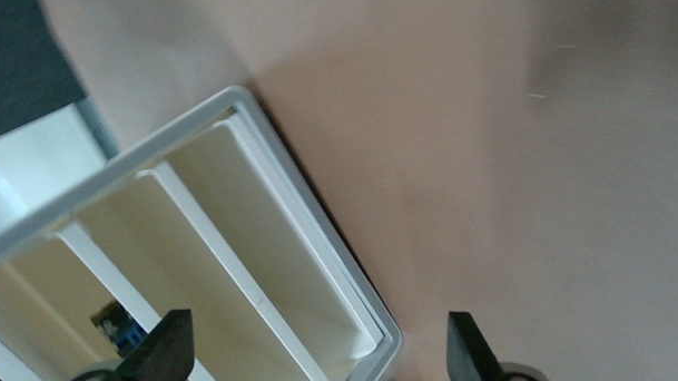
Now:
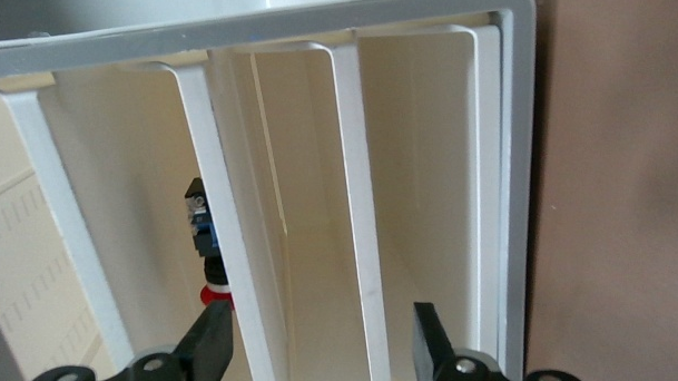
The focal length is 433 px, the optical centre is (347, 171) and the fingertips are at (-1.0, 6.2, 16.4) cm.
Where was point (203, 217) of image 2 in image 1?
[117, 333]
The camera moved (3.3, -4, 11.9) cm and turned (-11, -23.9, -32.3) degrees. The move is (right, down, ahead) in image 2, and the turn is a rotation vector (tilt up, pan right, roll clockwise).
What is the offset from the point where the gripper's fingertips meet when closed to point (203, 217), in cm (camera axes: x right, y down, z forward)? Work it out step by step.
Match in image 1: (117, 333)
Lens distortion: small
Corrected for the turn = (117, 333) rotated by (11, 23.9, 32.3) degrees = (291, 154)
Disparity in x = 291 - 203 = 88 px
Pixels from centre = 291 - 347 = -56 px
Depth = (focal length * move right - pixels from centre * move ahead) / disparity = (433 * 3.3 - (-56) * 11.9) / 88 = (1428.9 - (-666.4)) / 88 = 2095.3 / 88 = 23.8 cm
Right of the camera = (x - centre x) * depth / focal length = (203 - 347) * 23.8 / 433 = -7.9 cm
Down from the camera = (y - centre y) * depth / focal length = (217 - 171) * 23.8 / 433 = 2.5 cm
From the fingertips = (right, down, depth) - fingertips = (-7.9, 2.5, 23.8) - (-1.0, 6.2, 16.4) = (-6.9, -3.7, 7.4) cm
Between the fingers? no
